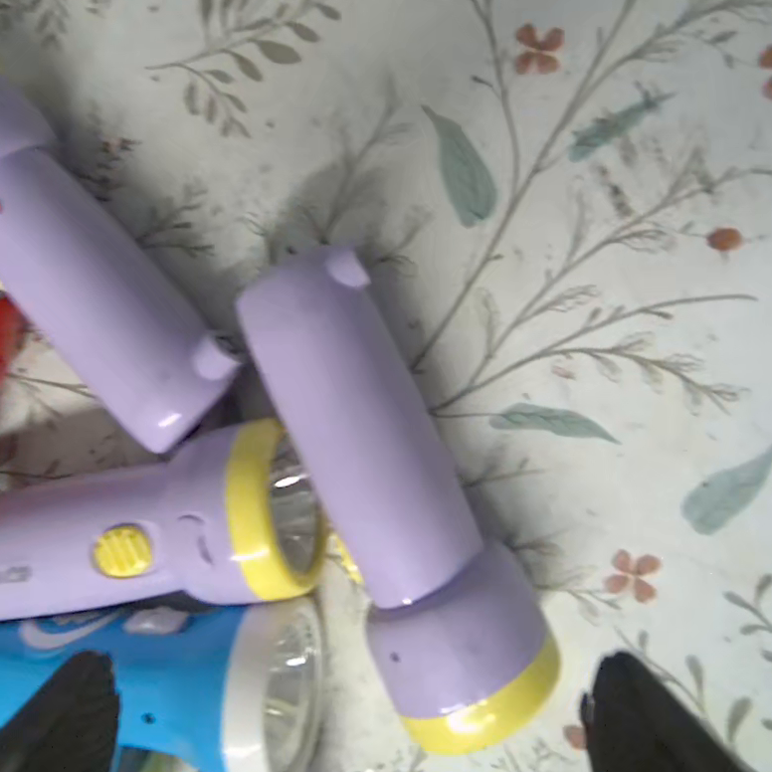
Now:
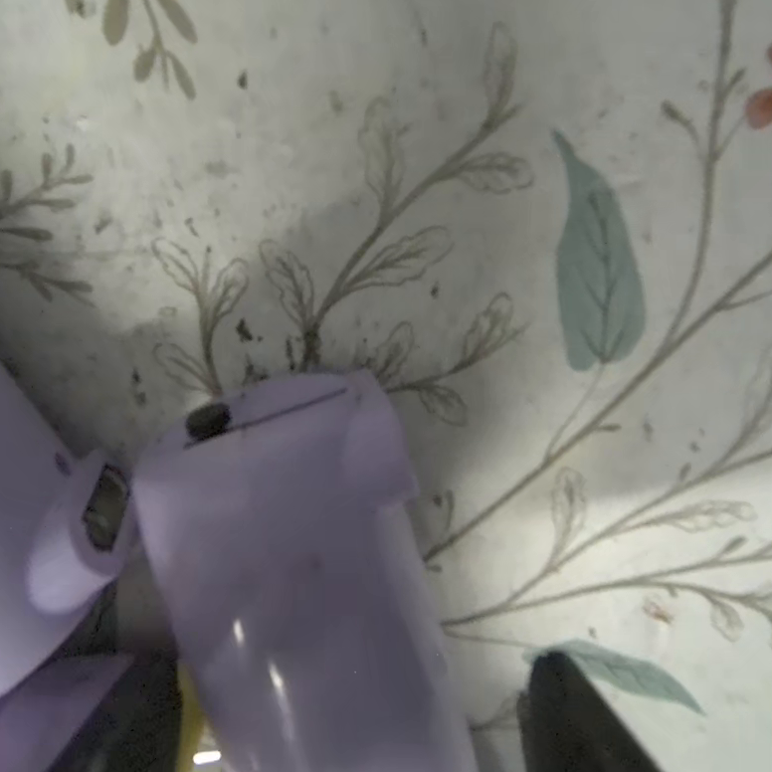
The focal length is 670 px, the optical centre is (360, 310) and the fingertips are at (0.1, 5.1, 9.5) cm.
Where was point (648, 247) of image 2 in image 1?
[486, 150]
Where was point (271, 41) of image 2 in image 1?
[280, 102]
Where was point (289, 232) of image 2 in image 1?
[303, 190]
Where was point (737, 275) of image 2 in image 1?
[538, 151]
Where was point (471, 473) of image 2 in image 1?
[427, 304]
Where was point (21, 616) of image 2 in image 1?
[192, 380]
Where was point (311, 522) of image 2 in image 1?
[314, 288]
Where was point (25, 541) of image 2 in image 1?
[190, 347]
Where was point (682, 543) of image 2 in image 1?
[562, 320]
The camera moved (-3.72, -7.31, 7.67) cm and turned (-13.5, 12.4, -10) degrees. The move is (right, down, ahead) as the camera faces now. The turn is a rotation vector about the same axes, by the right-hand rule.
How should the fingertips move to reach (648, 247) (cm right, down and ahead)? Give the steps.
Same point in image 1: (486, 150)
Lens distortion: small
With the camera's turn undone = (486, 150) rotated by (13.5, -12.4, 10) degrees = (386, -10)
Disparity in x = 386 - 648 = -262 px
Pixels from centre = 386 - 360 = 26 px
Depth = (focal length * move right - pixels from centre * move ahead) / disparity = (670 * (-3.72) - 26 * 7.67) / (-262) = (-2492.4 - 199.42) / (-262) = -2691.82 / (-262) = 10.3 cm
Right of the camera = (x - centre x) * depth / focal length = (648 - 360) * 10.3 / 670 = 4.4 cm
Down from the camera = (y - centre y) * depth / focal length = (247 - 310) * 10.3 / 670 = -1.0 cm
From the fingertips = (right, down, depth) - fingertips = (4.4, -1.0, 10.3) - (0.1, 5.1, 9.5) = (4.3, -6.1, 0.8) cm
Between the fingers? no
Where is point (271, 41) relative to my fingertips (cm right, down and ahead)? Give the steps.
Same point in image 1: (280, 102)
Lens distortion: small, but non-square pixels can throw off triangulation
Depth by eye: about 9.5 cm
Right of the camera: about -1.3 cm
Down from the camera: about -3.6 cm
From the fingertips = (right, down, depth) - fingertips = (-1.3, -3.6, 9.5) - (0.1, 5.1, 9.5) = (-1.4, -8.7, 0.0) cm
Between the fingers? no
